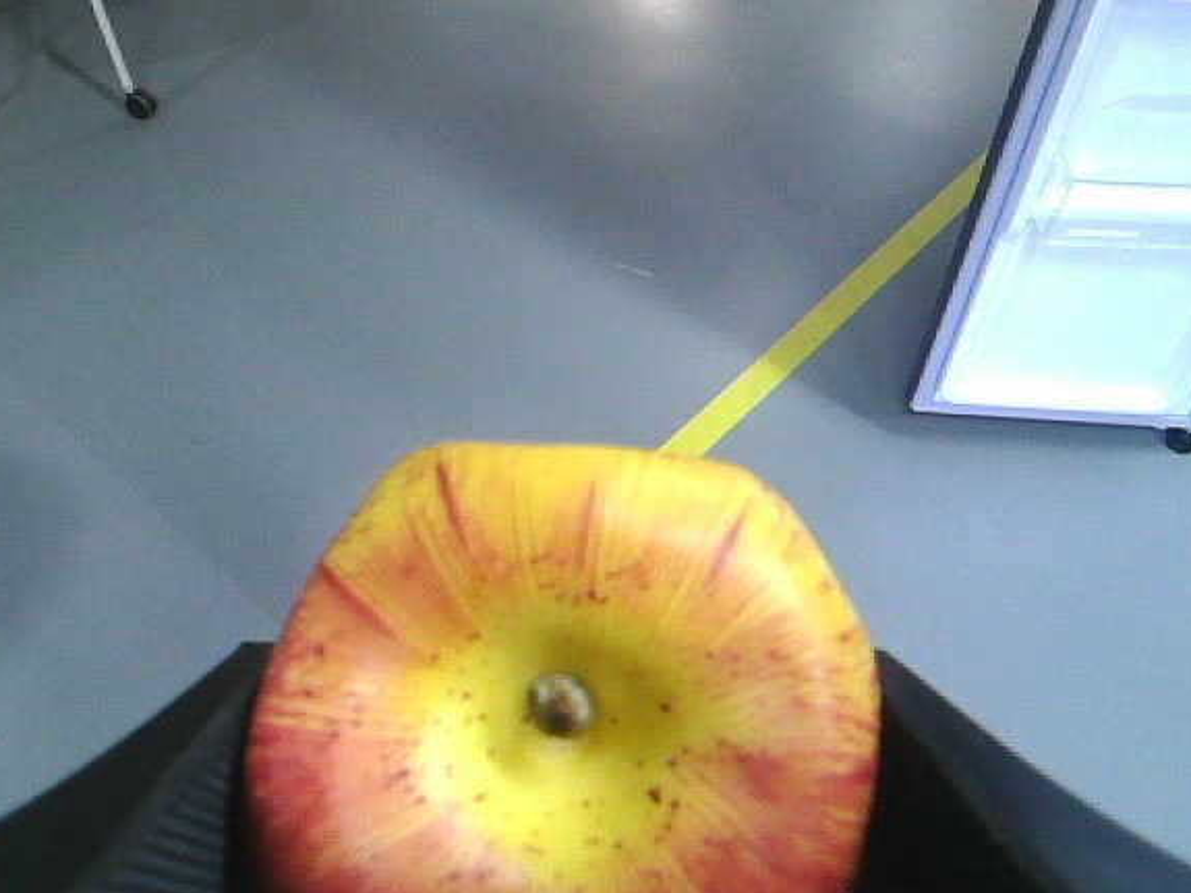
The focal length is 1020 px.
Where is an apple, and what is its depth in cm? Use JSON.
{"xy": [560, 755], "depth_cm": 10.3}
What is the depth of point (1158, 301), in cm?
124.3
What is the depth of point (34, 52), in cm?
224.8
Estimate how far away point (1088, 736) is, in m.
1.191
